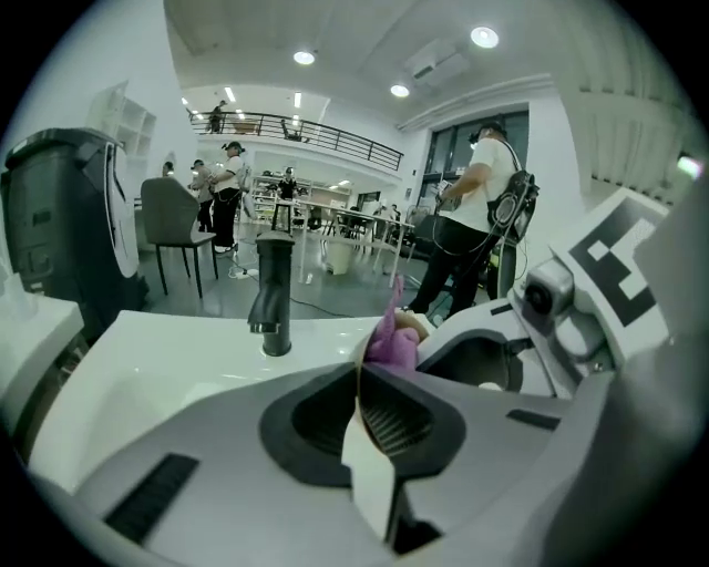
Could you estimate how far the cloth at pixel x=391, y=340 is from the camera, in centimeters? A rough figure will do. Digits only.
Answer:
14
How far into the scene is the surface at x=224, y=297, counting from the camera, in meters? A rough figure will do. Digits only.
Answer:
1.01
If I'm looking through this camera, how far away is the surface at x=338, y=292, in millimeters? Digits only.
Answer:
1456
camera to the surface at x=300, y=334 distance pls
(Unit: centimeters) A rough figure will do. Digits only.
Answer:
27
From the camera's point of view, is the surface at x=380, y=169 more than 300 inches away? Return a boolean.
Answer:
false
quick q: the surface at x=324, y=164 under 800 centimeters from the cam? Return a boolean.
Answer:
true
